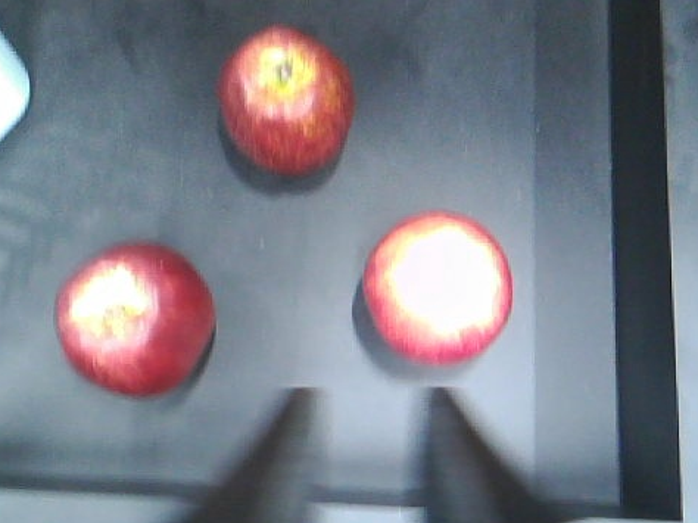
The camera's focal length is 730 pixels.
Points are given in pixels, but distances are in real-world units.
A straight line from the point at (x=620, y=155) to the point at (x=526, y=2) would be 113 millimetres long.
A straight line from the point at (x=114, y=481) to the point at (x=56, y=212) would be 150 millimetres long.
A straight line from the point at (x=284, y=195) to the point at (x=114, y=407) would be 148 millimetres long.
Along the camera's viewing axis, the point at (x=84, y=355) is 338 millimetres out.
